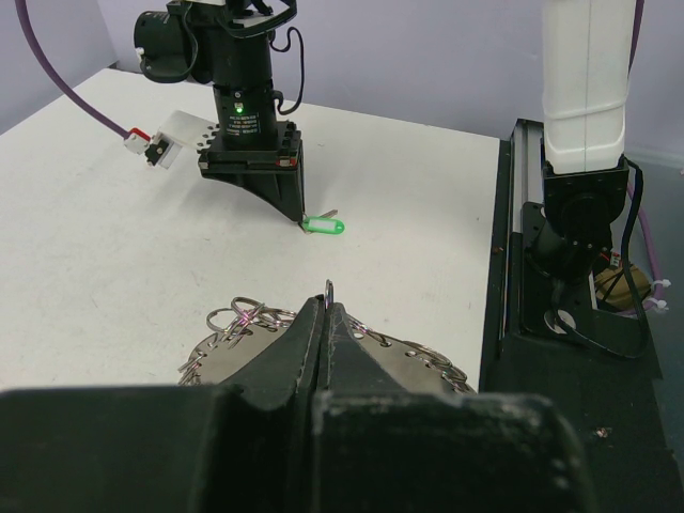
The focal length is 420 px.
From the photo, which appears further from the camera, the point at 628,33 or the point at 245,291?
the point at 245,291

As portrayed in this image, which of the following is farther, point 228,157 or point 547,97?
point 228,157

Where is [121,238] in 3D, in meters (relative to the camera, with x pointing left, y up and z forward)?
(0.249, 0.025, 0.475)

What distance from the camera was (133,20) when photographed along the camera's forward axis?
0.727m

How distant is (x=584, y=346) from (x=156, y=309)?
16.31 inches

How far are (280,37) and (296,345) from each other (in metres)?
0.691

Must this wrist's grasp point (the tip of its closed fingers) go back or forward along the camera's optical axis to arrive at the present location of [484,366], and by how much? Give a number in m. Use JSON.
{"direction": "forward", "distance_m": 0.235}

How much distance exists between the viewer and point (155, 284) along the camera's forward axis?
1.417ft

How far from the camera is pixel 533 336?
1.320 feet

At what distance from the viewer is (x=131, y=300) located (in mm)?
418

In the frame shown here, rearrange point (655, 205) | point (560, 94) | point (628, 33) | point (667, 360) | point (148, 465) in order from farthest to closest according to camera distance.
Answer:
point (655, 205) → point (667, 360) → point (560, 94) → point (628, 33) → point (148, 465)

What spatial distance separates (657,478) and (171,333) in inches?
16.65

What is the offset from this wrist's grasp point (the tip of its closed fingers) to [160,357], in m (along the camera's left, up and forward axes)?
(0.157, -0.070, 0.229)

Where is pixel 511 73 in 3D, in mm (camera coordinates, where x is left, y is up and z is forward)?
(-253, 277, 614)

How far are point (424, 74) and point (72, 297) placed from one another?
1.862 ft

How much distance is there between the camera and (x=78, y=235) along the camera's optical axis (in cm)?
47.6

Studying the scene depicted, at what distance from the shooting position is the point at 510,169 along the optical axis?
0.596m

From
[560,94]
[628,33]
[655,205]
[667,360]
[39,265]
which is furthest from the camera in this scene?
[655,205]

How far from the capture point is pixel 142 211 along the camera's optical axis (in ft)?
1.660

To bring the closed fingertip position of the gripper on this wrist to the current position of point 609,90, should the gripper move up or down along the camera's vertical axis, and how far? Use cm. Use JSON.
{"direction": "up", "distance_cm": 14.1}

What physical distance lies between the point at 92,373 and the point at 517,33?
2.151ft

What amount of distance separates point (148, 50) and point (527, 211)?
44.4 centimetres

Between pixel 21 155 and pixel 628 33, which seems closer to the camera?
pixel 628 33

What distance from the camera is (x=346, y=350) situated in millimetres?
98

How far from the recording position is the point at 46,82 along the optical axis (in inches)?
26.20

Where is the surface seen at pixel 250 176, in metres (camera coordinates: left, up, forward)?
(0.093, 0.088, 0.439)

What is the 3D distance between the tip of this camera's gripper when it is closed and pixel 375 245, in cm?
33.4
